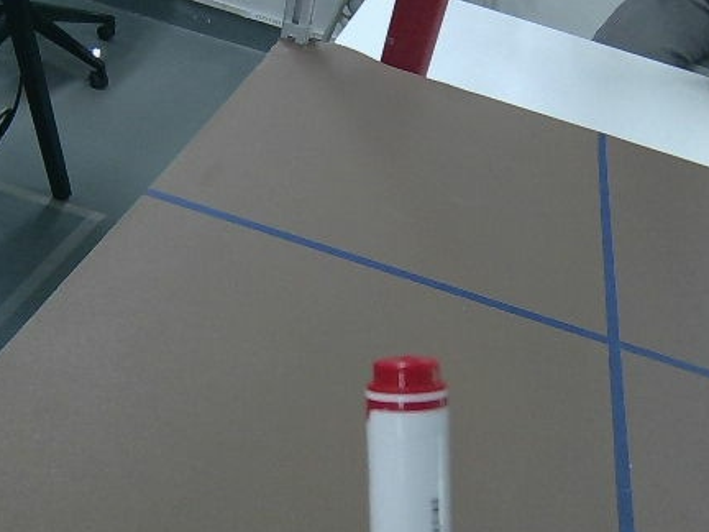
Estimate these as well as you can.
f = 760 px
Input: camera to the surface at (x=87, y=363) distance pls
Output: 0.477 m
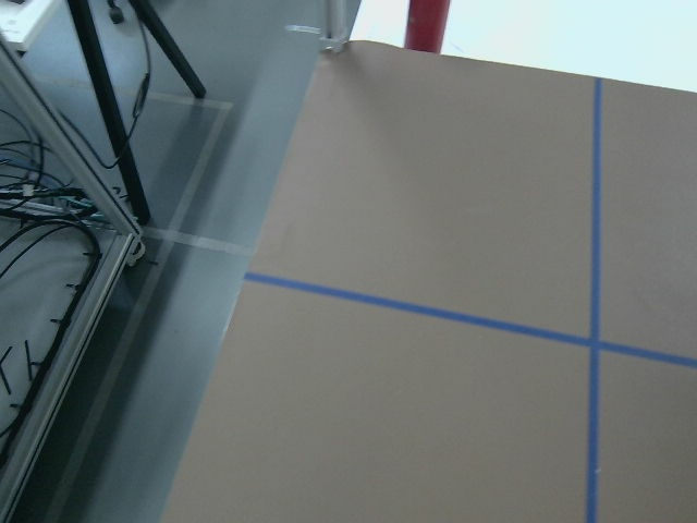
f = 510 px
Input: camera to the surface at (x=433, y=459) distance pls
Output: 0.487 m
